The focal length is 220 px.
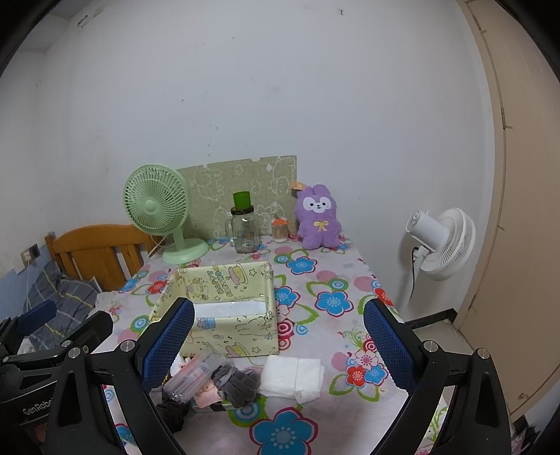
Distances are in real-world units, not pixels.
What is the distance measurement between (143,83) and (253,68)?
0.43 metres

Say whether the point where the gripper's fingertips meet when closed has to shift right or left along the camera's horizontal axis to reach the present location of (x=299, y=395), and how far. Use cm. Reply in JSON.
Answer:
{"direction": "right", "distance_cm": 2.6}

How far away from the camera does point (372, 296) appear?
42.8 centimetres

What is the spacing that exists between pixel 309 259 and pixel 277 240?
16.7cm

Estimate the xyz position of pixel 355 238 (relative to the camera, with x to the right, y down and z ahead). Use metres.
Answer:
(0.302, -0.004, 0.816)

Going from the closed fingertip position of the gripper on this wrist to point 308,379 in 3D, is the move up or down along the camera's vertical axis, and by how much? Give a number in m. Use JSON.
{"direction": "down", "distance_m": 0.152}

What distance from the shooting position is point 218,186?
730 mm

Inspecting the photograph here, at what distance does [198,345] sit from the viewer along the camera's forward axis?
0.975 feet

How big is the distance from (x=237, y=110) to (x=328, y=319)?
67.8 cm

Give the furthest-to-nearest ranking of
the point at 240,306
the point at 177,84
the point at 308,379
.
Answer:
the point at 177,84, the point at 240,306, the point at 308,379

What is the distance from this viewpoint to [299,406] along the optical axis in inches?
8.95

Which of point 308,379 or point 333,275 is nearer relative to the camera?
point 308,379

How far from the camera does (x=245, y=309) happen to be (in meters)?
0.41

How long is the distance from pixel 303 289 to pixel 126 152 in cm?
82.2

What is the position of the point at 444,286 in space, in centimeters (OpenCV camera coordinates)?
(96.5, 27.1, 96.1)

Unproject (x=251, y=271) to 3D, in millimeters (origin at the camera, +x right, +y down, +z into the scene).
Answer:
(-54, 62, 418)

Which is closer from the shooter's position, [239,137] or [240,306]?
[240,306]

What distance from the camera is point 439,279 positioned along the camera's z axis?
2.028 ft

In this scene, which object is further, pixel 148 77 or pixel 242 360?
pixel 148 77

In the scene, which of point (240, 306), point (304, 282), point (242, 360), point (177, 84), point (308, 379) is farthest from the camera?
point (177, 84)

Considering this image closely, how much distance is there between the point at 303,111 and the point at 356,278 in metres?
0.56

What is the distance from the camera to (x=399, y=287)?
0.92 metres

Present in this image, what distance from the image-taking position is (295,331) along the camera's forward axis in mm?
365

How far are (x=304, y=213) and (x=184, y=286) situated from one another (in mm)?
419

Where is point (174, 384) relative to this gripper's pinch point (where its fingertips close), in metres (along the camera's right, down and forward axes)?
(-0.136, 0.150, 0.080)

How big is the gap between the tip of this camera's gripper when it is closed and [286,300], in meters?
0.33

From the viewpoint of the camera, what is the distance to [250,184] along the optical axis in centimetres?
73.2
